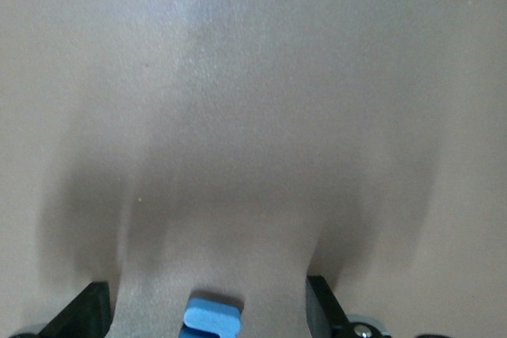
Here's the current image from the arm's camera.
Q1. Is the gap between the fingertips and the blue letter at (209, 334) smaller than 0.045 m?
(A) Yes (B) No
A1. A

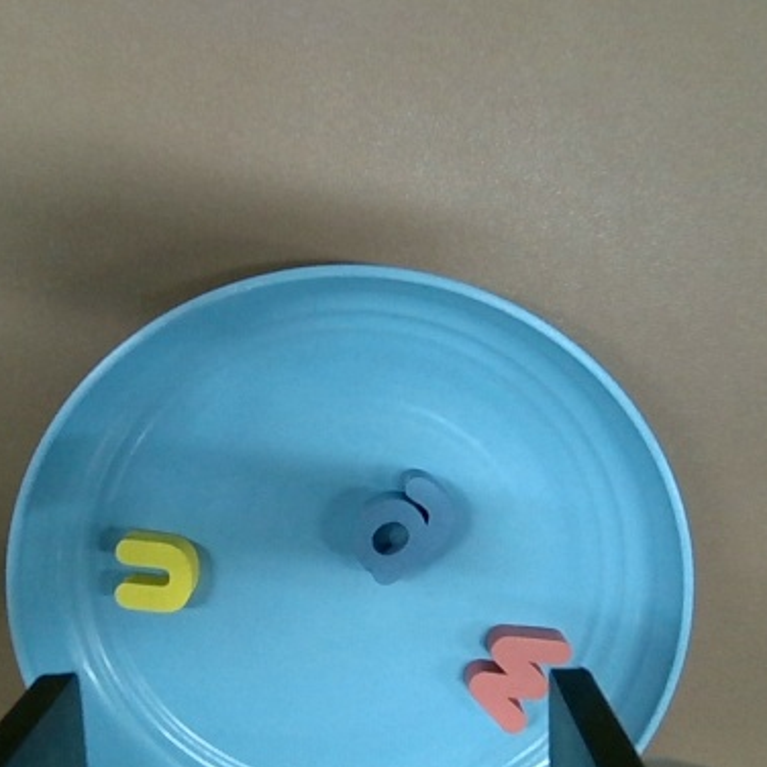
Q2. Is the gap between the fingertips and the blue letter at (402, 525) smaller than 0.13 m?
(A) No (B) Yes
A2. B

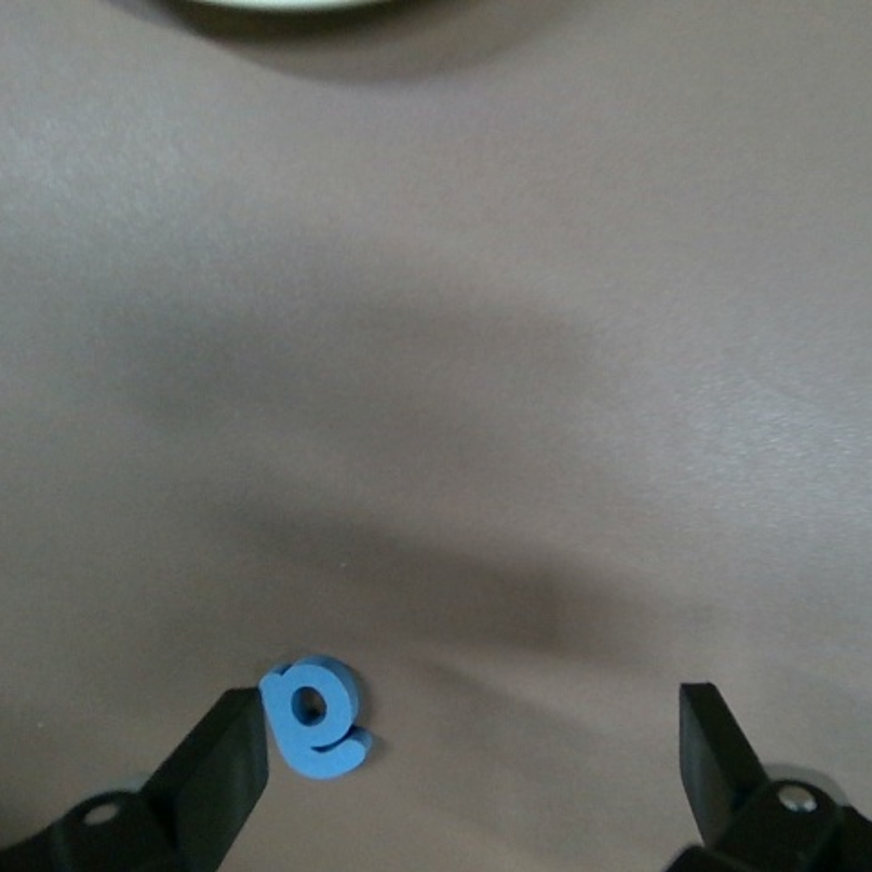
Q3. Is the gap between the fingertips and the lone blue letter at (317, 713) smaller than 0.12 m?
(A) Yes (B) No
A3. A

